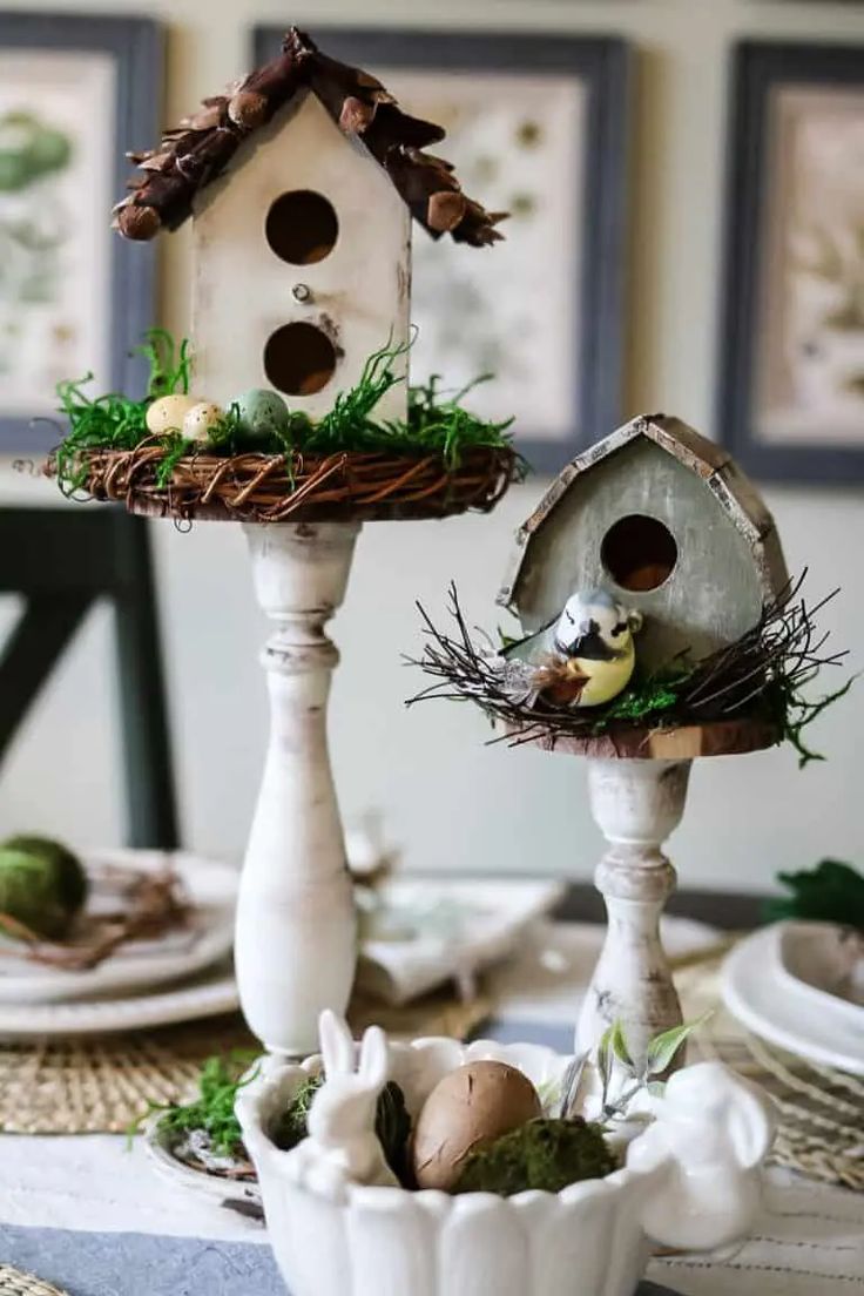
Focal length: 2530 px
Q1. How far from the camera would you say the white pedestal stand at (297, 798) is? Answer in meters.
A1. around 1.165 m

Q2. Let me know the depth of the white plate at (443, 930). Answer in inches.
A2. around 55.8 in

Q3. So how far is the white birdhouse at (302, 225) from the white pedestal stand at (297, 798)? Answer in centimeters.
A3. around 26.6 cm

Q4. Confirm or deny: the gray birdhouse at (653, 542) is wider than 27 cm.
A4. no

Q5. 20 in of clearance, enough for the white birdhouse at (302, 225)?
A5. yes

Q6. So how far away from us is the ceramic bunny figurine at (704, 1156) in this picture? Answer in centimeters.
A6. around 93.4 cm

